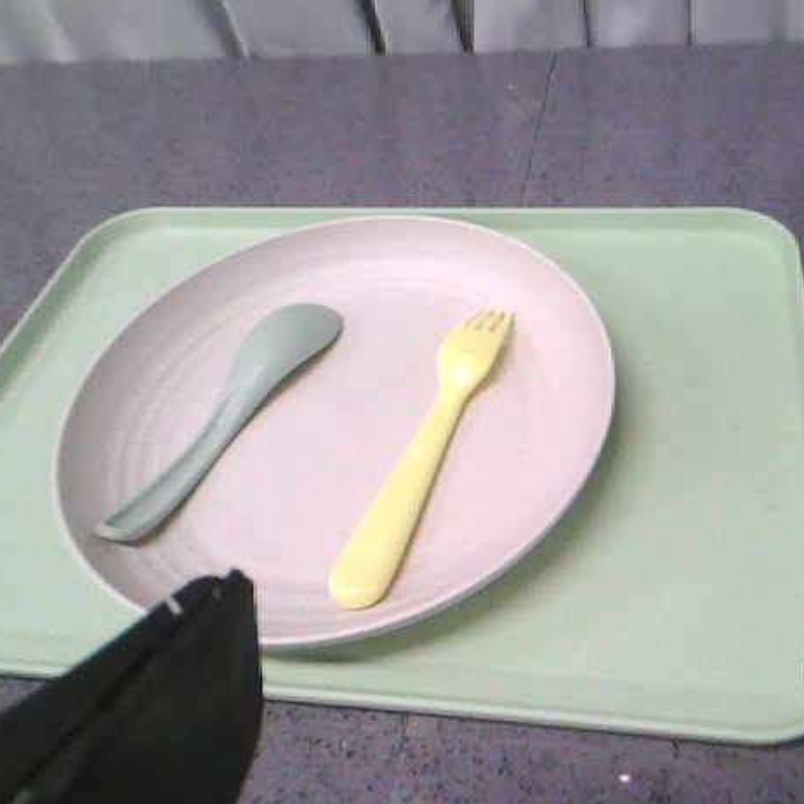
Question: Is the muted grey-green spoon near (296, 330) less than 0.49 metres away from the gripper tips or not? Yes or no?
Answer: yes

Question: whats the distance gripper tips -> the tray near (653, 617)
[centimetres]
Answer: 19.7 centimetres

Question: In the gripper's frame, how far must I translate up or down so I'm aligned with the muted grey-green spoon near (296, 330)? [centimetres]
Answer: down by 3.9 centimetres

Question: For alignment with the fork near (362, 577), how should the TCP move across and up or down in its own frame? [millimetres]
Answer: left by 59 millimetres / down by 102 millimetres

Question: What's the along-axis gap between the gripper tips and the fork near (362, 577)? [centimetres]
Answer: 17.3 centimetres

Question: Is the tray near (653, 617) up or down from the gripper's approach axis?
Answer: down

